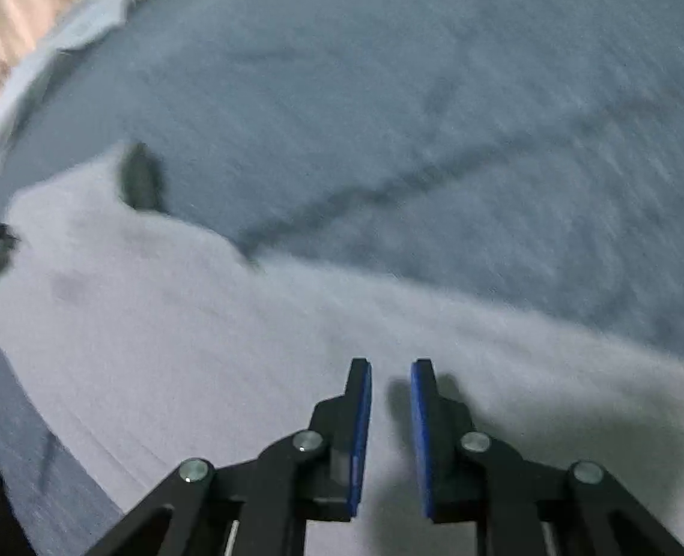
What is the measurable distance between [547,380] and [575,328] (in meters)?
0.03

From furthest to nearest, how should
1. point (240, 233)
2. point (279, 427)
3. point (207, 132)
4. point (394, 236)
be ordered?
point (207, 132) > point (240, 233) > point (394, 236) > point (279, 427)

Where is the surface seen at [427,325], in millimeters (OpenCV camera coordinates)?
(36, 20, 154)

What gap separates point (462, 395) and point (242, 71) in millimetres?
323

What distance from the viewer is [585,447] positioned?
11.1cm

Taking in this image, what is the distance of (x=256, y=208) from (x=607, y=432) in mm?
215

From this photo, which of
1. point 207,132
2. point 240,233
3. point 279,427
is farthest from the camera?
point 207,132

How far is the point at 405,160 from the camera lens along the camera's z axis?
19.4 centimetres

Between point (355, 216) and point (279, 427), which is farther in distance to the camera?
point (355, 216)

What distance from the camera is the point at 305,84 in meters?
0.25

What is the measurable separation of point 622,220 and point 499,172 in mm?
69

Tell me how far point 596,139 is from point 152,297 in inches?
10.90

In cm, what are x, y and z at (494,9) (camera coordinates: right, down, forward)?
(12.4, -23.6, 23.8)

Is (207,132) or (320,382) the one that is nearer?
(320,382)

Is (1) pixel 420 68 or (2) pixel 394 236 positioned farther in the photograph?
(1) pixel 420 68

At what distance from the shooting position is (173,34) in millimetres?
455

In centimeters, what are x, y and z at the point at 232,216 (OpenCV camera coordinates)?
(-6.8, -3.8, 22.1)

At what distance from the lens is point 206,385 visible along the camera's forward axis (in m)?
0.17

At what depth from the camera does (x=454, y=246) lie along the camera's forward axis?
0.17 metres

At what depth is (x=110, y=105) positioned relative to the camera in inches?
15.91

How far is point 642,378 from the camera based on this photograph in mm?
112

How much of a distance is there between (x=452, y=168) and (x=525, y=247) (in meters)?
0.06

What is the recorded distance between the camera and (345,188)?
0.20m
